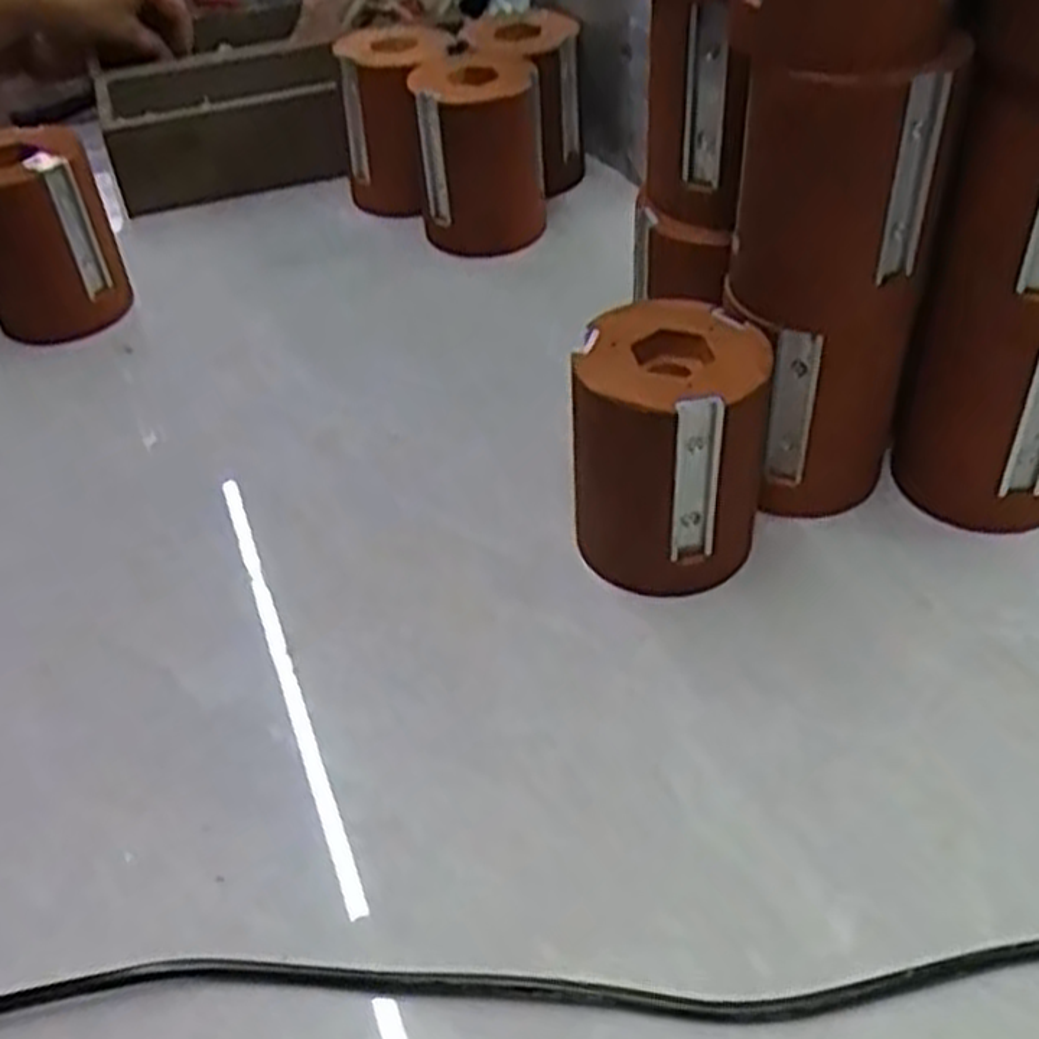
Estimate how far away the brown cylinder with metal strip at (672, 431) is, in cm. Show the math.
Endpoints: (672, 299), (672, 596)
Real size ~ 12.5 cm
Size in the image = 596 - 299 = 297 px
Focal length ~ 1090 px
Depth = focal length * real size / size in the image = 1090 * 12.5 / 297 = 45.9 cm
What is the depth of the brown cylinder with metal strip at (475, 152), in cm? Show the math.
Endpoints: (468, 48), (493, 257)
Real size ~ 13.0 cm
Size in the image = sqrt((493 - 468)**2 + (257 - 48)**2) = 210 px
Depth = focal length * real size / size in the image = 1090 * 13.0 / 210 = 67.5 cm
